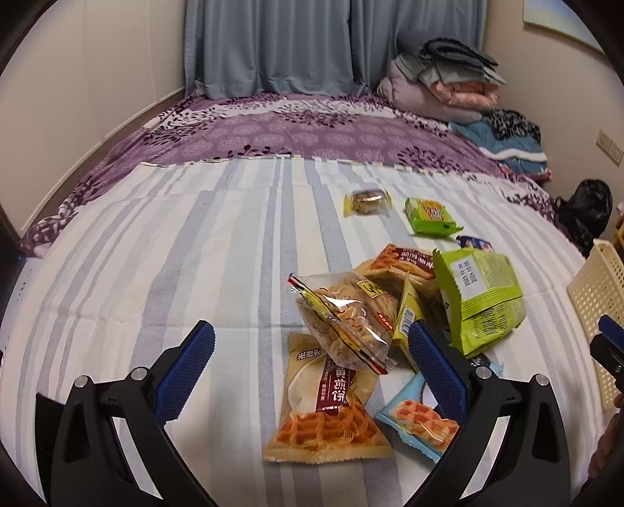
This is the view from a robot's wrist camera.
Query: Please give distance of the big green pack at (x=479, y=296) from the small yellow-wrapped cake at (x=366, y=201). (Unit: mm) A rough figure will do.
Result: 220 millimetres.
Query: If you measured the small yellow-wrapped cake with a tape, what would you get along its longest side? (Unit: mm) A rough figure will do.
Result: 69 millimetres.
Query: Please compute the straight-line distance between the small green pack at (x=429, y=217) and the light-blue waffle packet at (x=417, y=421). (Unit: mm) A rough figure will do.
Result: 250 millimetres.
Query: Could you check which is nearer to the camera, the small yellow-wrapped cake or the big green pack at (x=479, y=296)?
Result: The big green pack.
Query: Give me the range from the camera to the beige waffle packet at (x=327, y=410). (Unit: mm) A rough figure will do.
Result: 125 millimetres.
